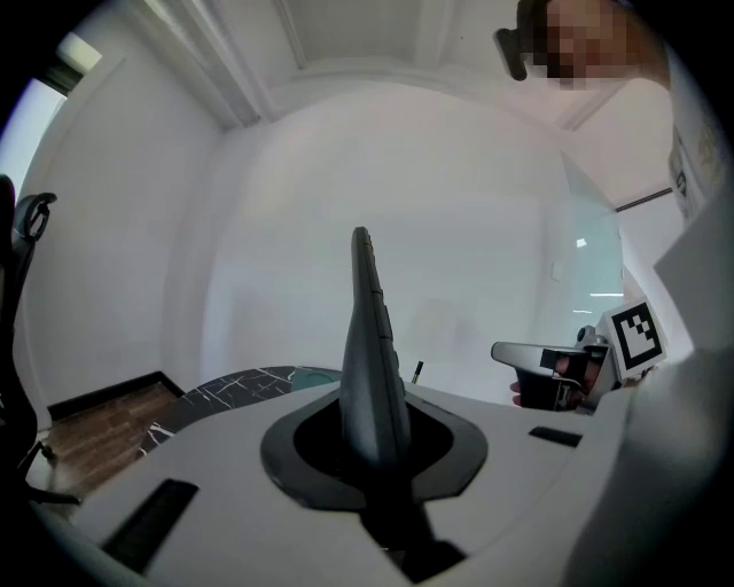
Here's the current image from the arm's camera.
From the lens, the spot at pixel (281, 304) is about 72.7 centimeters away.
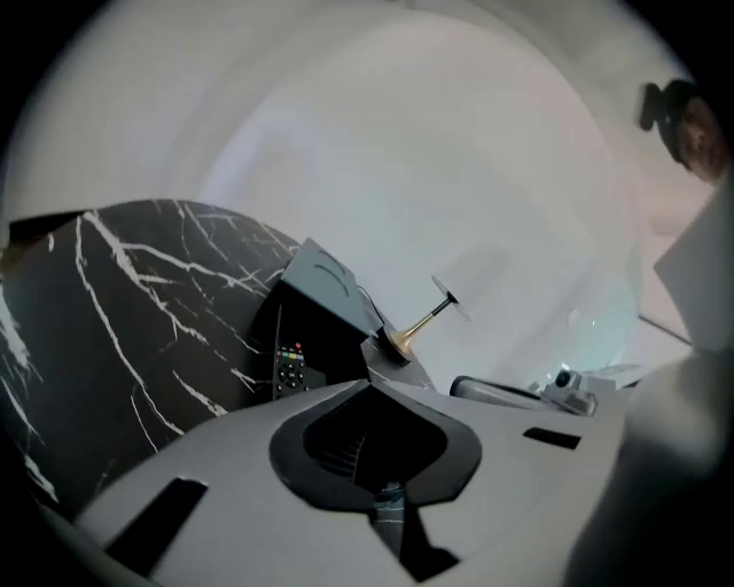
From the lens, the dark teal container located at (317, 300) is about 21.8 centimeters away.
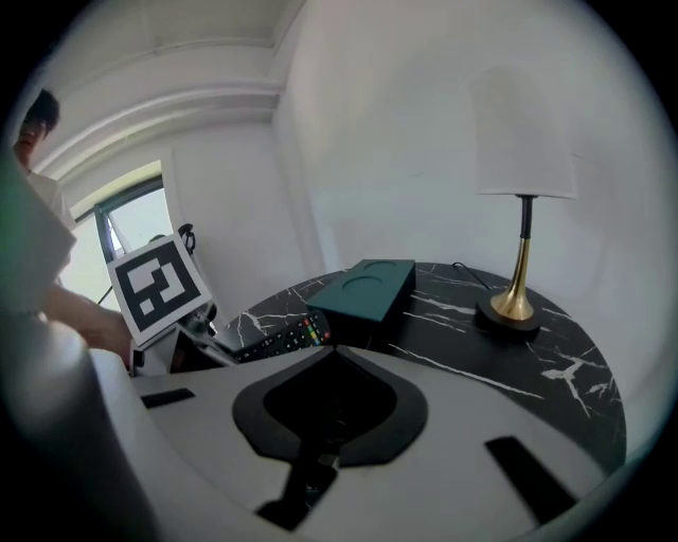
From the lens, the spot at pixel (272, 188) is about 131.8 centimeters away.
